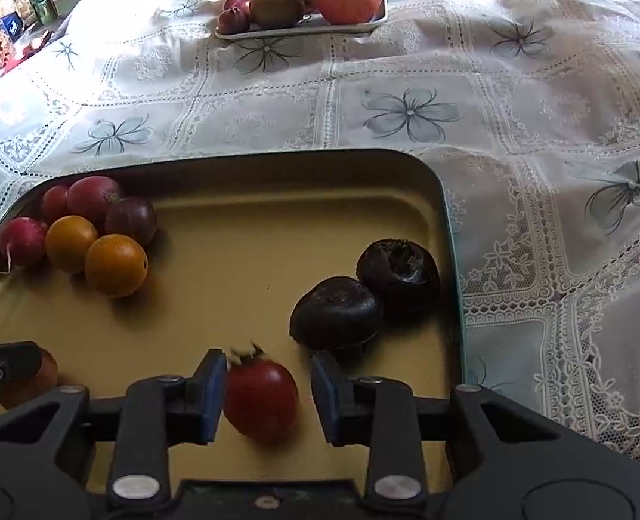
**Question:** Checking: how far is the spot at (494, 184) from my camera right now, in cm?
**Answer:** 25.2cm.

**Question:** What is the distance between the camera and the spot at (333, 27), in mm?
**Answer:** The camera is 415mm from the spot at (333, 27).

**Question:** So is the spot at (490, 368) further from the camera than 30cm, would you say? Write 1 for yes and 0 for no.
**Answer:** 0

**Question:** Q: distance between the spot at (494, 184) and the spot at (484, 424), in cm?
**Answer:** I get 20.7cm.

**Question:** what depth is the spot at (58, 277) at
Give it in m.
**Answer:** That's 0.272m.

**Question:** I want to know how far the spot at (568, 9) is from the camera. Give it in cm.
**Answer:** That's 39.0cm.

